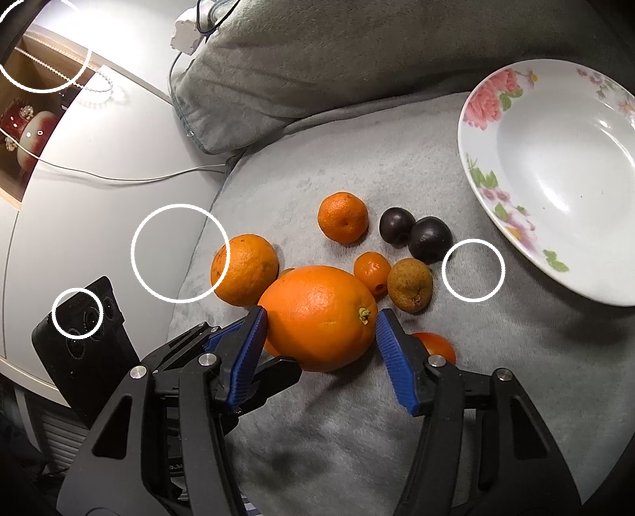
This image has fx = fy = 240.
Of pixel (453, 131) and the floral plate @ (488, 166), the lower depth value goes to the floral plate @ (488, 166).
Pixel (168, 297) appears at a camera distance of 391 mm.
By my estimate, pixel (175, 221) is 396 mm from the camera.
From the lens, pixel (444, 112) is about 166 mm away.
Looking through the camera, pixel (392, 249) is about 159 mm away.
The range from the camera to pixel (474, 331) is 104 mm.
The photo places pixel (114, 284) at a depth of 315 mm.
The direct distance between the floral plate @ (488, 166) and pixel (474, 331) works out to 91 mm.
